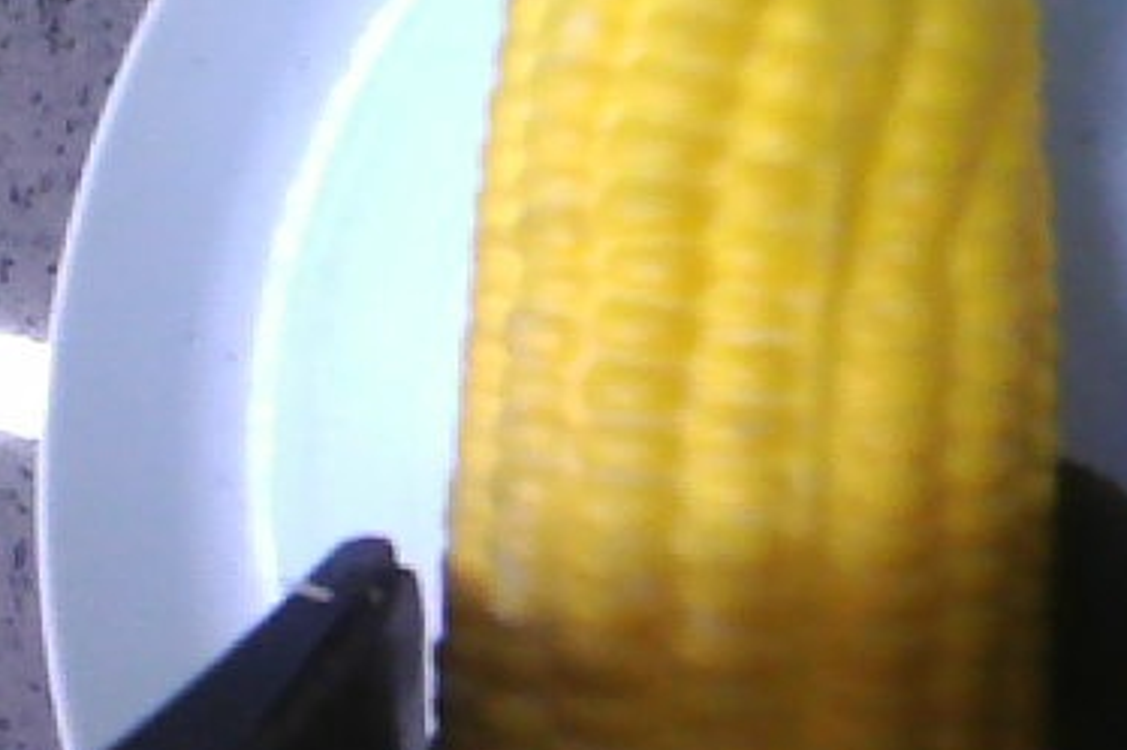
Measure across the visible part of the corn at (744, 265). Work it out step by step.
True size: about 4.1 cm
Opposite edges: (480, 262), (1049, 269)
Apparent size = sqrt((1049 - 480)^2 + (269 - 262)^2) = 569 px
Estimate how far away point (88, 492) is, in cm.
16.2
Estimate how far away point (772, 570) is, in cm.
9.7
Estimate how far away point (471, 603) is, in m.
0.10
